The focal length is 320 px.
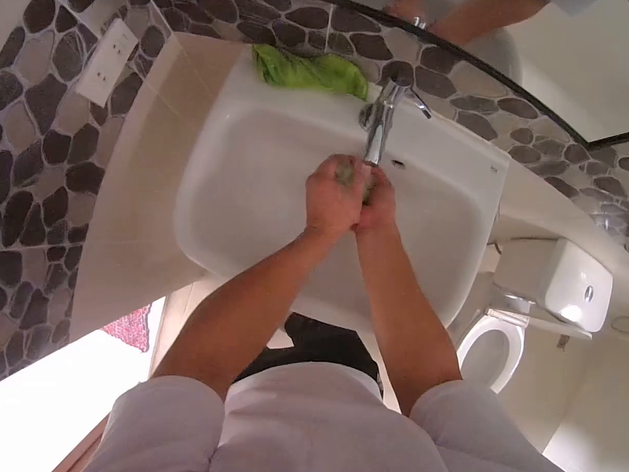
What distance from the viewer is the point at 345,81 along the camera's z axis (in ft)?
1.398

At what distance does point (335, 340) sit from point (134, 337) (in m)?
0.969

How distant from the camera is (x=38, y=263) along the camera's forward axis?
0.328m

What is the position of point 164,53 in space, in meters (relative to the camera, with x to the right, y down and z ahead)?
(-0.268, -0.335, 0.462)

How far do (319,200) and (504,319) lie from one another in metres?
0.991

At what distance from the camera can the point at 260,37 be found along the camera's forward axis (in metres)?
0.398

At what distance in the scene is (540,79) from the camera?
1.390 meters

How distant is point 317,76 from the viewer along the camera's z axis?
42.5 centimetres

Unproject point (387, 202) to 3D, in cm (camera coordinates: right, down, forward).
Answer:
(10.8, -4.9, 46.2)

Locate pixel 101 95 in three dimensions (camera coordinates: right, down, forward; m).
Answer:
(-0.301, -0.205, 0.345)

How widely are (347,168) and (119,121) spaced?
378 millimetres

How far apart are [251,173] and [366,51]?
245mm

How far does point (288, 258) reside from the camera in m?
0.410

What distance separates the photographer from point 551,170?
43.7 cm

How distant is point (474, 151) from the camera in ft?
1.562

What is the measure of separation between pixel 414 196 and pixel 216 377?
15.70 inches

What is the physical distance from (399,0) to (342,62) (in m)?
0.203

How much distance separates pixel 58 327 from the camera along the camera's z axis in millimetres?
399
